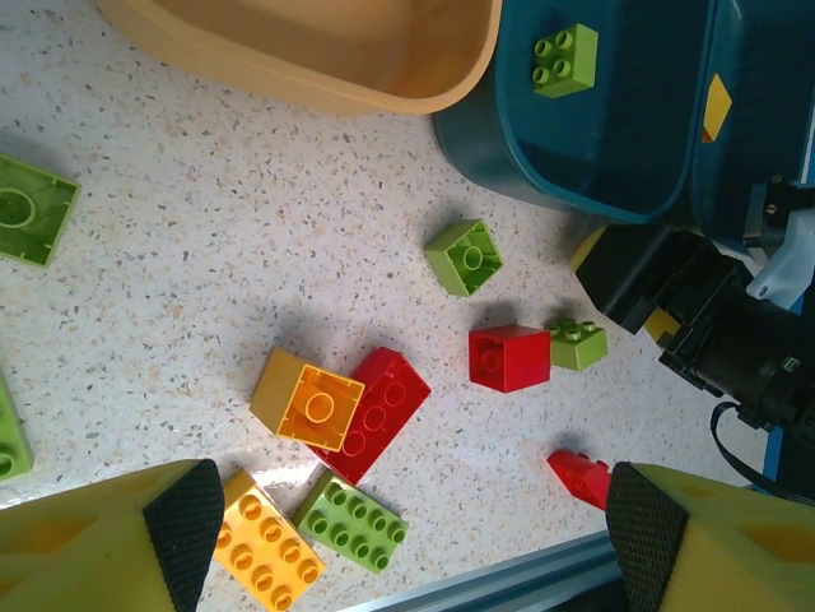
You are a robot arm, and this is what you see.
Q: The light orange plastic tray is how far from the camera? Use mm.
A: Maybe 237 millimetres.
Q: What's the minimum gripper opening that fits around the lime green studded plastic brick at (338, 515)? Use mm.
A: Looks like 31 millimetres.
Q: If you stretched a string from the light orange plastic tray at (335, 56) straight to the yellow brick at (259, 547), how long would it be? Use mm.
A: That's roughly 233 millimetres.
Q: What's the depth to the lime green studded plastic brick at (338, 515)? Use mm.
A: 257 millimetres or so.
